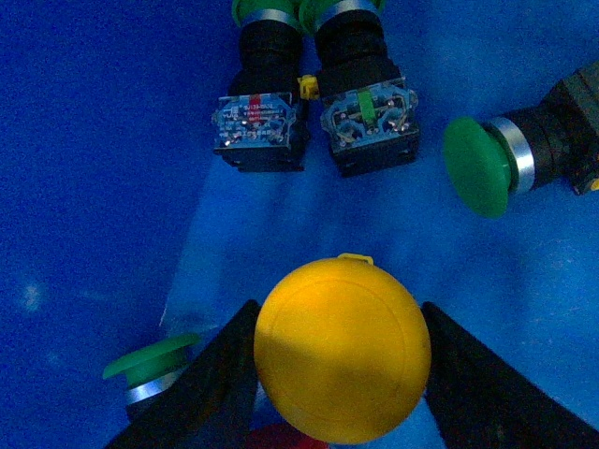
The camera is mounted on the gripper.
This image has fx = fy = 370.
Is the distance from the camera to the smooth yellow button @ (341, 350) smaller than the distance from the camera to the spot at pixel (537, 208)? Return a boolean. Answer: True
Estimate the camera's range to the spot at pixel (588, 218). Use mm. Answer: The spot at pixel (588, 218) sits about 138 millimetres away.
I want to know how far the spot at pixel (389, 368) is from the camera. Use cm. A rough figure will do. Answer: Maybe 8 centimetres.
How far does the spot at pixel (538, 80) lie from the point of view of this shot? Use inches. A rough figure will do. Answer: Looks like 6 inches.
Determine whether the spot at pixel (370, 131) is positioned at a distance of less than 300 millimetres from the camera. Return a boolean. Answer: True
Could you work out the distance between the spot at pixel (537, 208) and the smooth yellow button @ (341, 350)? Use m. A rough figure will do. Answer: Estimated: 0.11 metres.
